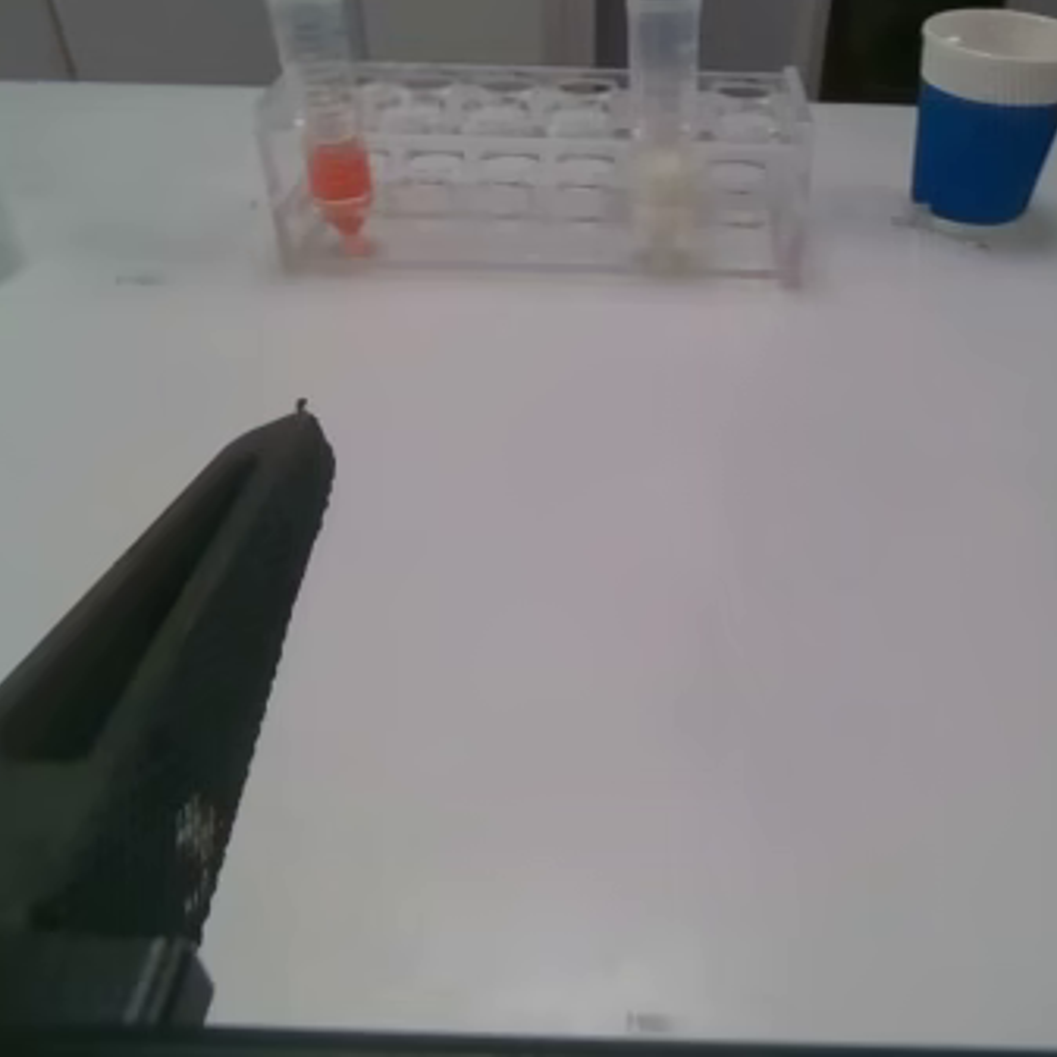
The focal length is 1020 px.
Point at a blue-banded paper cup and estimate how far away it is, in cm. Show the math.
Position in the image: (1005, 58)
Opposite edges: (995, 223), (1010, 10)
Size in pixels = sqrt((1010 - 995)^2 + (223 - 10)^2) = 214 px
Real size ≈ 10.3 cm
Distance from the camera = focal length * real size / size in pixels = 1020 * 10.3 / 214 = 49.1 cm
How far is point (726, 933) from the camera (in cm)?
23.1
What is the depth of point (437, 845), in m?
0.246
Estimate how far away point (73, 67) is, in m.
1.342
